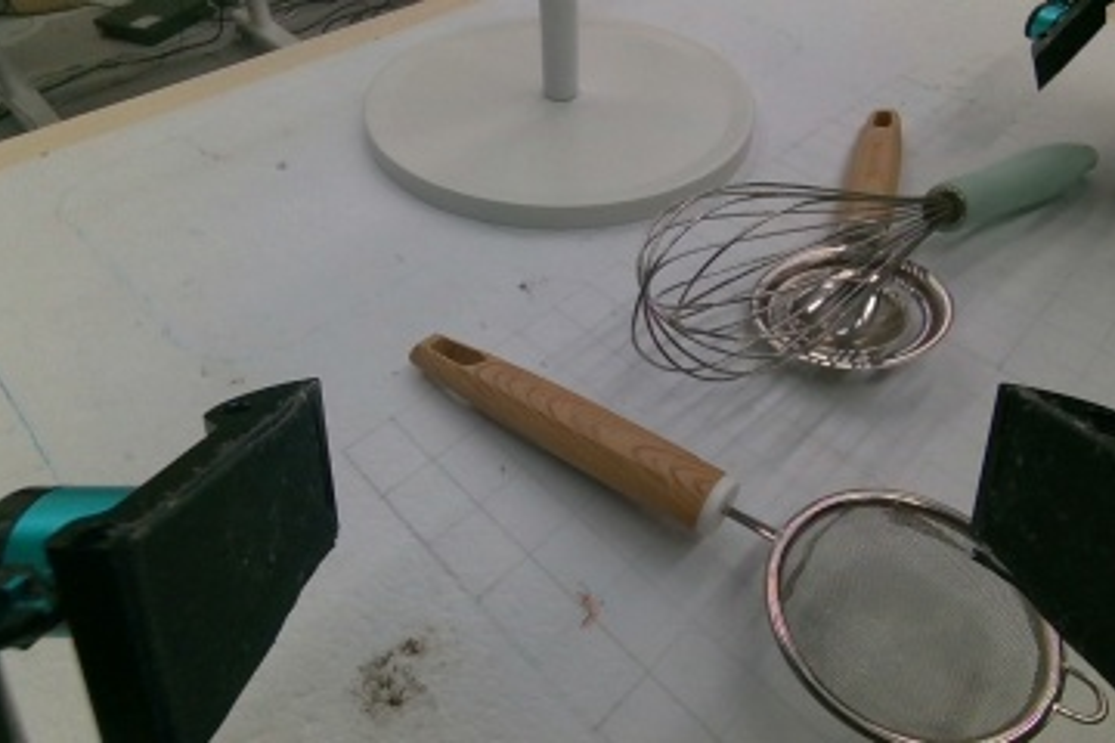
If a printer prints this photo starting from its bottom edge, which of the handle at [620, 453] or the whisk gets printed first?
A. the whisk
B. the handle
B.
If the items were numbered upward starting from the bottom of the picture, which of the whisk or the handle gets the smaller number?
A. the whisk
B. the handle
B.
